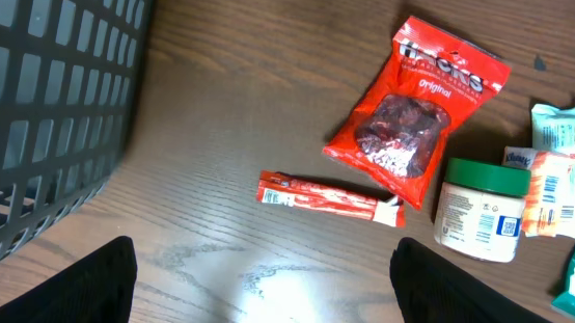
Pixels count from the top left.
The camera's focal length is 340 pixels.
Prompt: I need to know which of the basket at pixel 30,84 and the red bag at pixel 415,110 is closer to the gripper fingertips. Reply in plain English.
Response: In the comparison of the basket at pixel 30,84 and the red bag at pixel 415,110, the gripper's nearest is the basket.

